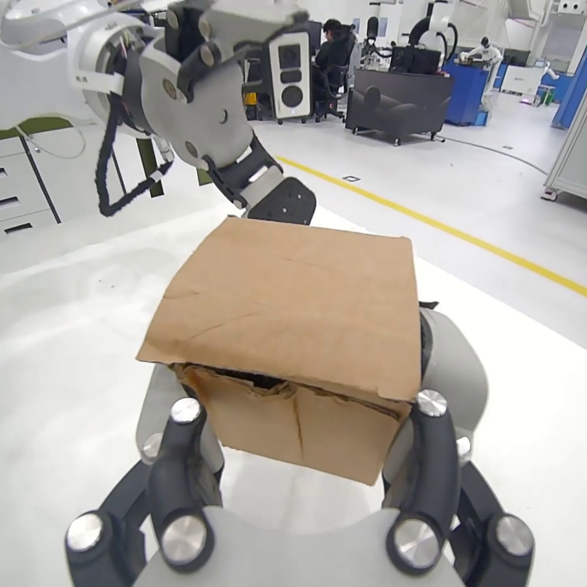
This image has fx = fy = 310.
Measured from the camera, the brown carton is 86 mm away.
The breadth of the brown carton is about 78 mm.
